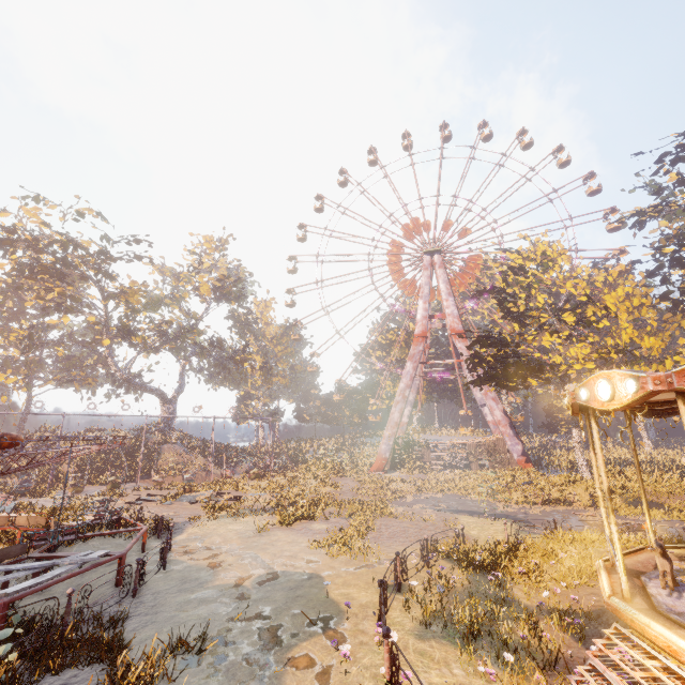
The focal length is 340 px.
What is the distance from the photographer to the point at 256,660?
6.63 metres

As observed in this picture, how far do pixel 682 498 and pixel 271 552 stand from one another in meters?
24.3

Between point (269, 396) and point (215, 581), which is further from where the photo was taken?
point (269, 396)

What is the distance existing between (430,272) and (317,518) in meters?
34.9

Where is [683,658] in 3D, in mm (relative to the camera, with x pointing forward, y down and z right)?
(4523, 4177, 4502)

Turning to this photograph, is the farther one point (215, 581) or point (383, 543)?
point (383, 543)

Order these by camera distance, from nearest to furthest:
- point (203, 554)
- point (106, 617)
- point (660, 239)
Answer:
1. point (106, 617)
2. point (203, 554)
3. point (660, 239)

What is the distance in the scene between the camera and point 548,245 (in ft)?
85.5

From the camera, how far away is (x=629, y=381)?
5320mm

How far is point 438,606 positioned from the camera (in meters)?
8.62

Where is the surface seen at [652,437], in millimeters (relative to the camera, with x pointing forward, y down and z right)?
(78500, 21710, 71018)

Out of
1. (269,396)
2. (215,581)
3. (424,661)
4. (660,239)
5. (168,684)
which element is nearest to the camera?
(168,684)

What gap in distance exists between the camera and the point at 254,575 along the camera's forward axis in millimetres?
10617

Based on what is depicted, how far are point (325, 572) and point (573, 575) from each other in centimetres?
727

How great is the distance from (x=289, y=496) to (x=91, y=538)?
37.0 feet

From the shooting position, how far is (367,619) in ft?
26.2

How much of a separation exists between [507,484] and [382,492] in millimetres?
9829

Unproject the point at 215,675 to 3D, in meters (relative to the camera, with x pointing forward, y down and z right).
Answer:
(6.22, 6.06, -2.30)

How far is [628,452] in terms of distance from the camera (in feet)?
160

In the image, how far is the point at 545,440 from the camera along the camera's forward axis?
2650 inches

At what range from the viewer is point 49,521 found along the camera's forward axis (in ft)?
45.0

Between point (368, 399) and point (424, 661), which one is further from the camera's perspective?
point (368, 399)

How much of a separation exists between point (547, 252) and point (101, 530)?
31736 mm
